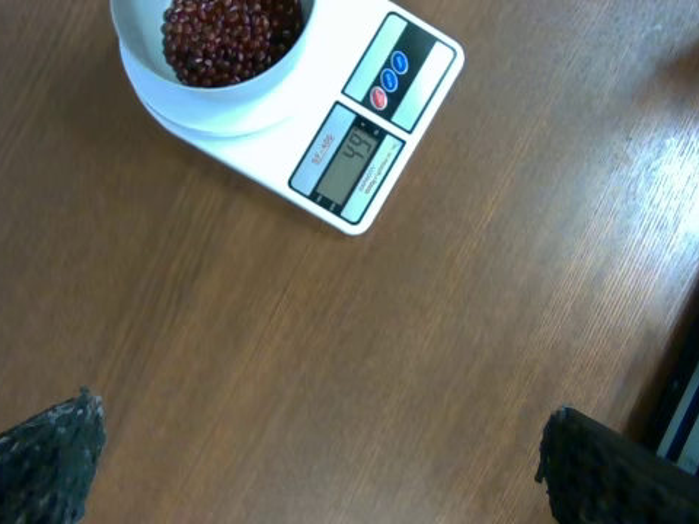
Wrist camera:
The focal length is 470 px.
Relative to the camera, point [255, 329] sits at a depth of 13 inches.
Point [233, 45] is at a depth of 12 inches.
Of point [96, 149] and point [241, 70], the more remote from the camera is point [96, 149].
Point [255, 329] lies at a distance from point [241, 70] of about 7 inches.
